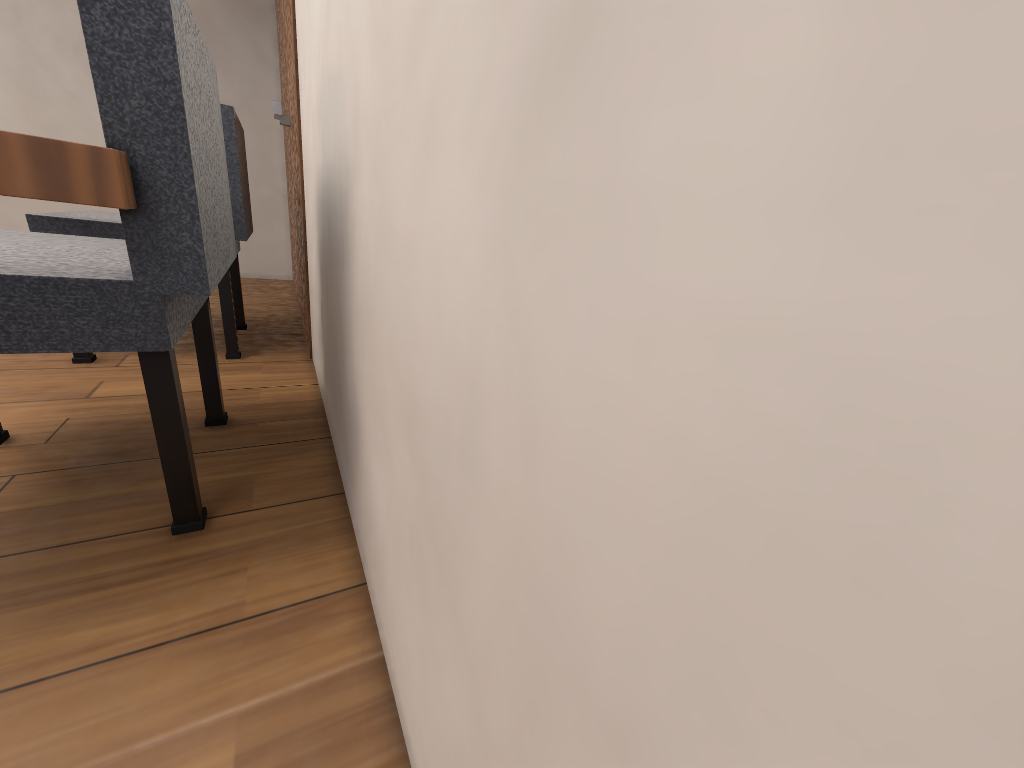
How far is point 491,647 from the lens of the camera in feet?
0.82

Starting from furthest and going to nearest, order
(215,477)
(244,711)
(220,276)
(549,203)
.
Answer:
(215,477) → (220,276) → (244,711) → (549,203)

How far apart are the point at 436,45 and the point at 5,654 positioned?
36.36 inches

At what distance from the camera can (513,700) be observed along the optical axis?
229mm

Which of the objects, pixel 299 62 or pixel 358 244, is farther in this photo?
pixel 299 62

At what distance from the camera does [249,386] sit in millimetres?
1409

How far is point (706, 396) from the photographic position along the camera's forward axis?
111 mm

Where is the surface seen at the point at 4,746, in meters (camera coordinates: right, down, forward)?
(-0.587, 0.420, 0.458)

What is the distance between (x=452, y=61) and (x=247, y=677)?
2.507ft

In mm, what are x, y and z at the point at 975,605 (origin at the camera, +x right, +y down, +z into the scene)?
(81, 38, 69)

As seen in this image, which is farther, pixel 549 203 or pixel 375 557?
pixel 375 557

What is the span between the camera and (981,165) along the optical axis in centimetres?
6.5

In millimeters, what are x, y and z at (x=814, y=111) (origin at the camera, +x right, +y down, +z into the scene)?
(65, -58, 84)

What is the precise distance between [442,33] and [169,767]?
0.79 meters

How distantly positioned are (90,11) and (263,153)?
3196 millimetres

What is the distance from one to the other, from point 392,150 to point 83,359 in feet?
5.71

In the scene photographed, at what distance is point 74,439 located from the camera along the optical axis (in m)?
1.00

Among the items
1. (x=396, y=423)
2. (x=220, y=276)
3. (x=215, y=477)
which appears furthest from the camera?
(x=215, y=477)

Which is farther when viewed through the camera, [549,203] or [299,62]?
[299,62]

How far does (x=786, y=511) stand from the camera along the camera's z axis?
0.09m

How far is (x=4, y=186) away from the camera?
1.519 ft

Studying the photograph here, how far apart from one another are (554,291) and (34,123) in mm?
4082

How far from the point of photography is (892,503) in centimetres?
7.8
